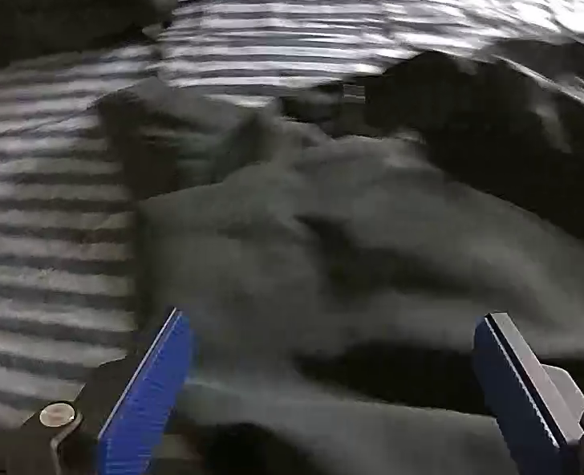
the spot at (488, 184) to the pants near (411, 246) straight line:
6.7 cm
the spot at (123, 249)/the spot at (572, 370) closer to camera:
the spot at (572, 370)
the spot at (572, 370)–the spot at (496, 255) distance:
6.8 cm
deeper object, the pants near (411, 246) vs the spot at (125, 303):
the spot at (125, 303)
